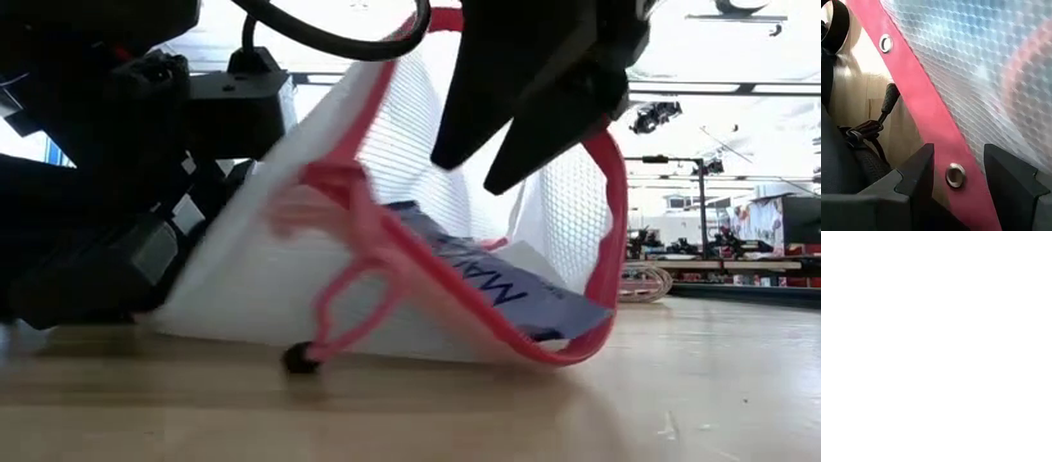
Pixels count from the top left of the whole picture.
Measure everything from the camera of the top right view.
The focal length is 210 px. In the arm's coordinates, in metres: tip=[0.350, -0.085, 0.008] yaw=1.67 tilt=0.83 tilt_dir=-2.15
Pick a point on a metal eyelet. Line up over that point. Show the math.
Metal eyelet: at (956, 174)
Where the gripper would land: (965, 153)
Gap right in the image ≈ -0.007 m
Gap up in the image ≈ -0.012 m
Image right, in the arm's axes = (cos(yaw), sin(yaw)) = (cos(1.67), sin(1.67)) = (-0.099, 0.995)
Image up, in the arm's axes = (-sin(yaw), cos(yaw)) = (-0.995, -0.099)
Move = gap right × image right + gap up × image up = -0.007 × (-0.099, 0.995) + (-0.012) × (-0.995, -0.099) = (0.013, -0.006) m
Goal = tip + move = (0.350, -0.085) + (0.013, -0.006) = (0.363, -0.091) m
Distance to move = √(0.013² + (-0.006)²) = 0.014 m
Already lined up (within 0.02 m)? 0.014 < 0.02, so yes
